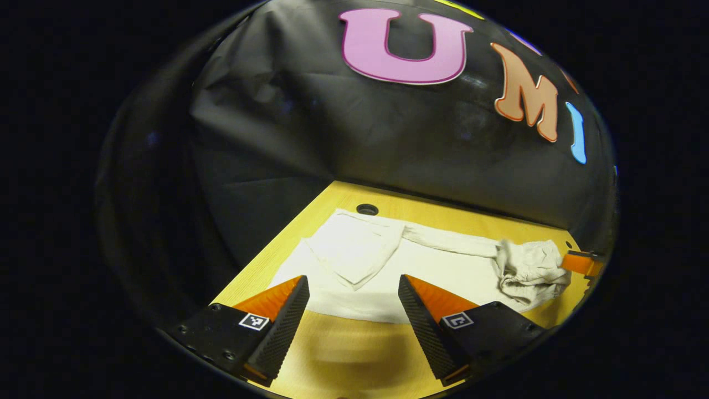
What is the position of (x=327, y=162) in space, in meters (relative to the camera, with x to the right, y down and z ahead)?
(-0.075, -0.131, 0.482)

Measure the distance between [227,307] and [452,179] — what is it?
498mm

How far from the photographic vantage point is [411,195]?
505mm

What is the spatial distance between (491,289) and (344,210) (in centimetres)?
36.6

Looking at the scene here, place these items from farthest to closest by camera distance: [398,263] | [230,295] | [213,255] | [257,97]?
[213,255], [257,97], [398,263], [230,295]

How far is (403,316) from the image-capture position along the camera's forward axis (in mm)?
182

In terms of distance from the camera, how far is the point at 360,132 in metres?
0.40

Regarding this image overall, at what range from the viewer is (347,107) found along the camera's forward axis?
0.36 meters

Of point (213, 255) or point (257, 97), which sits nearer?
point (257, 97)

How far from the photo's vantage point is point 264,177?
1.501 feet

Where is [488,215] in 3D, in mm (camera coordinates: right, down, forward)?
(411, 44, 431)

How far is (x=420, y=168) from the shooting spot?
0.42m

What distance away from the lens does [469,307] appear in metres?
0.07

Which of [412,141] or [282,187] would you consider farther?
[282,187]

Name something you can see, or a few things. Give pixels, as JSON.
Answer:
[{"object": "crumpled waist", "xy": [529, 266]}]

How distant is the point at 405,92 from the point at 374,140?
0.15m

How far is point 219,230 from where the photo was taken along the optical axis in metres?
0.48

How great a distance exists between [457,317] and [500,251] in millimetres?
356
